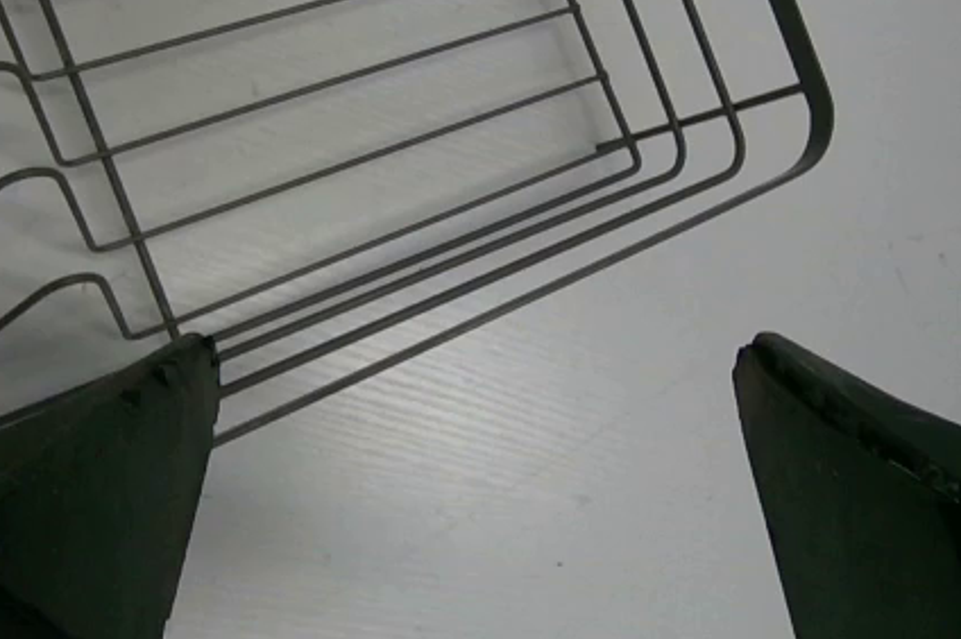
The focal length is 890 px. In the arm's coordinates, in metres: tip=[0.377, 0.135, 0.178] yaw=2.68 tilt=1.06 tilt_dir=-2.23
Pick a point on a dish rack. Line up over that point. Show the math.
Dish rack: at (261, 198)
Where the gripper would land: (304, 363)
Gap right in the picture ≈ -0.017 m
Gap up in the picture ≈ 0.060 m
Picture right, in the arm's axes = (cos(yaw), sin(yaw)) = (cos(2.68), sin(2.68)) = (-0.895, 0.445)
Picture up, in the arm's axes = (-sin(yaw), cos(yaw)) = (-0.445, -0.895)
Move = gap right × picture right + gap up × picture up = -0.017 × (-0.895, 0.445) + 0.060 × (-0.445, -0.895) = (-0.011, -0.061) m
Goal = tip + move = (0.377, 0.135) + (-0.011, -0.061) = (0.366, 0.074) m
Length of the move = √((-0.011)² + (-0.061)²) = 0.062 m
Lined up before the move (within 0.02 m)? 0.062 ≥ 0.02, so no
